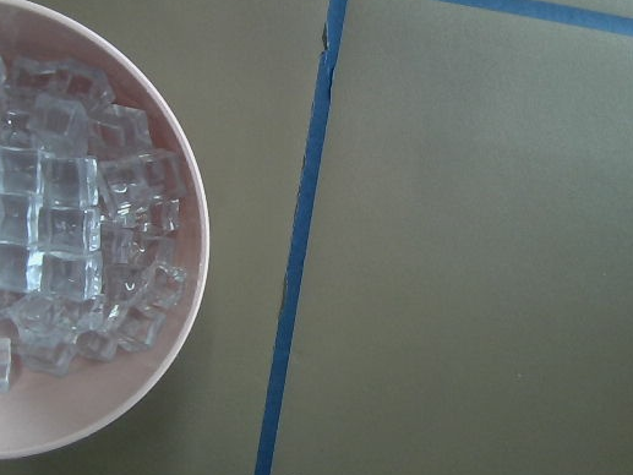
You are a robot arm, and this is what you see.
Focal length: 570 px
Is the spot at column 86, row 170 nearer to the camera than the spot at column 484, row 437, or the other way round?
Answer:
The spot at column 86, row 170
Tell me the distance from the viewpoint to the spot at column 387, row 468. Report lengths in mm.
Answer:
363 mm
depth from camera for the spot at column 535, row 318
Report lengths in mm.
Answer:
359 mm
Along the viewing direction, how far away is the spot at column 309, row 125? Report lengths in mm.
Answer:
334 mm
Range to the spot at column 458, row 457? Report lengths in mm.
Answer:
366 mm
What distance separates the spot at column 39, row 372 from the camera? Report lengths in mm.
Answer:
295 mm
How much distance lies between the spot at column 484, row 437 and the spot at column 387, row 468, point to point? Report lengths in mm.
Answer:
65 mm
